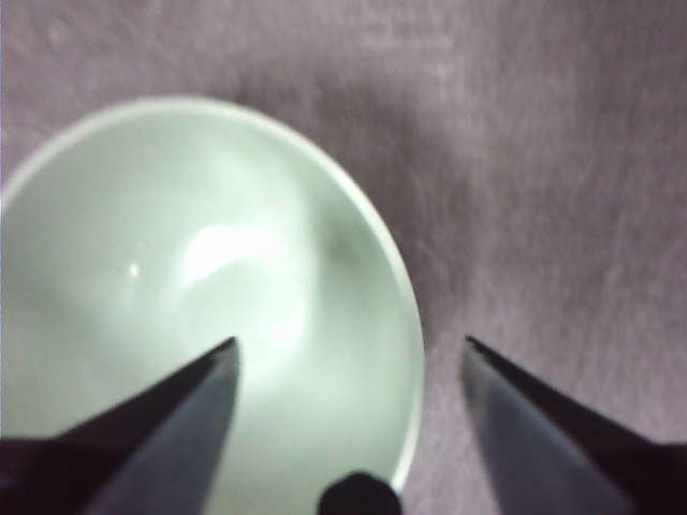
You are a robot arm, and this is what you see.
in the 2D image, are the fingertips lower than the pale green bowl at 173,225 yes
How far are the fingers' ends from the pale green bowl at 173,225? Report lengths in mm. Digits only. 90
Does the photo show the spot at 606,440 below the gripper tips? yes
